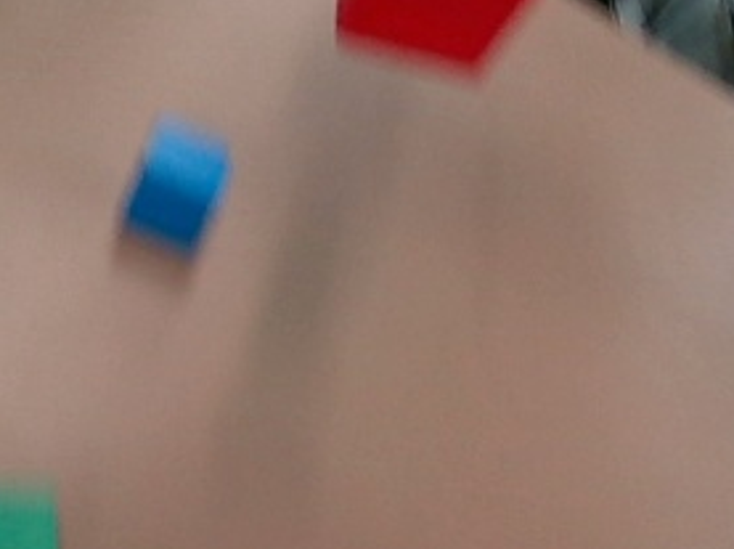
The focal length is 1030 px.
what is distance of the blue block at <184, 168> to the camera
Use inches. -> 23.1 in.
